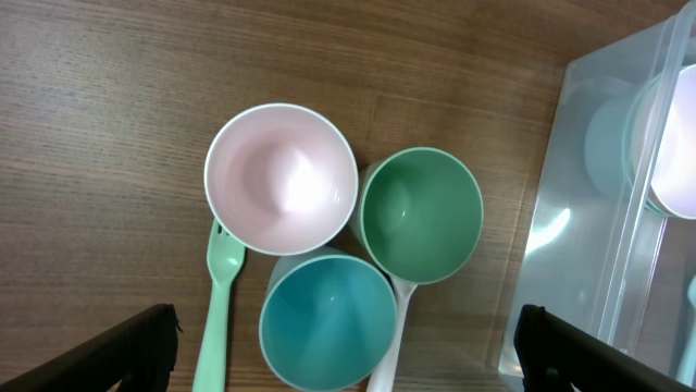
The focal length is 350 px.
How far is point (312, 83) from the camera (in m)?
0.259
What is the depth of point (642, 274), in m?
0.355
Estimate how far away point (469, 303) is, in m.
0.306
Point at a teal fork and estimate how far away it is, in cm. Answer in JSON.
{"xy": [225, 248], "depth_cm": 24.7}
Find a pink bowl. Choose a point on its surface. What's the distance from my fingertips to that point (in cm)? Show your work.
Where the fingertips would meet: pixel (345, 321), depth ≈ 9.5 cm
Pink bowl: pixel (281, 169), depth ≈ 25.5 cm
Forward = object depth - fingertip depth = 25.5 - 9.5 = 16.0 cm
Right of the fingertips ≈ -4.8 cm
Down from the fingertips ≈ -5.4 cm
Straight-line distance = √(forward² + right² + down²) = √(16.0² + (-4.8)² + (-5.4)²) = 17.6 cm
